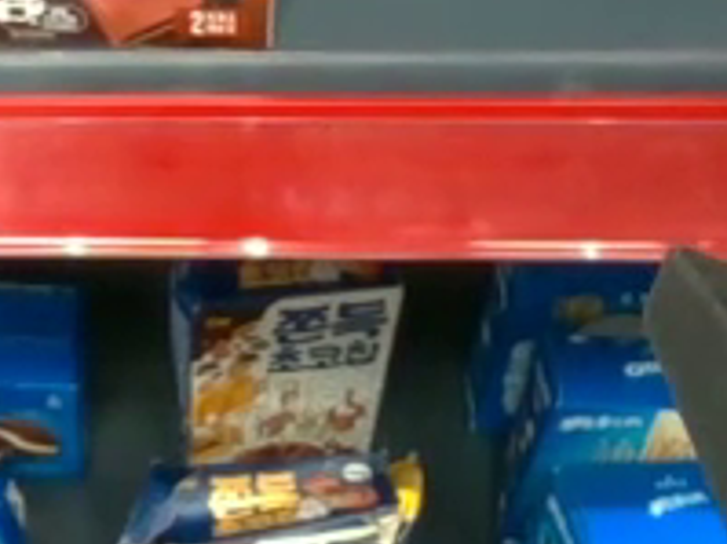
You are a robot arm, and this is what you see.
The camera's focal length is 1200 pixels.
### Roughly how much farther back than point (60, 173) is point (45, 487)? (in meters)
Approximately 0.375 m.

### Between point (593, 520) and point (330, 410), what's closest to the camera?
I'd say point (593, 520).

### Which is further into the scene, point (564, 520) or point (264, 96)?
Point (564, 520) is farther.

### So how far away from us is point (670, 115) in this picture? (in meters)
Roughly 0.252 m.

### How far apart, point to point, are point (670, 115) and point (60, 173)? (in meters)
Just about 0.119 m.

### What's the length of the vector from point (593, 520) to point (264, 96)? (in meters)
Roughly 0.346 m.

